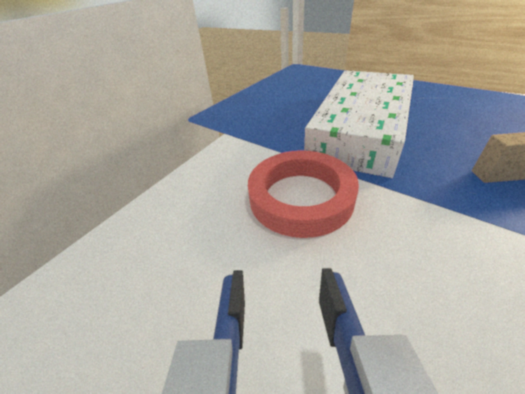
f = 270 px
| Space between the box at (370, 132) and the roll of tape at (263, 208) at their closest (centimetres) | 1.0 |
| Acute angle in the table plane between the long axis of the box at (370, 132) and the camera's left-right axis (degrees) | 65 |
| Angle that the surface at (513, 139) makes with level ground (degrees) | 0 |
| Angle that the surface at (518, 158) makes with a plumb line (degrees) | 0 |
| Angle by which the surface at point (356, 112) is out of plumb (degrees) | 90 |
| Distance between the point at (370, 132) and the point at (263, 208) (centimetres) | 14.6 |
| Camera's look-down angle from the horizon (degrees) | 42 |
